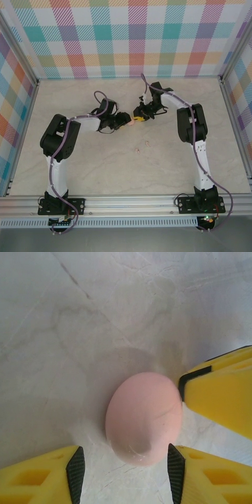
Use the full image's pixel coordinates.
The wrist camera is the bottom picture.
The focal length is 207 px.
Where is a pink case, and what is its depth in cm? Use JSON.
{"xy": [143, 417], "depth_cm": 9.5}
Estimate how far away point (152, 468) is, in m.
0.137
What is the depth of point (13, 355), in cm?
7.2
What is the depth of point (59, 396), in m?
0.086
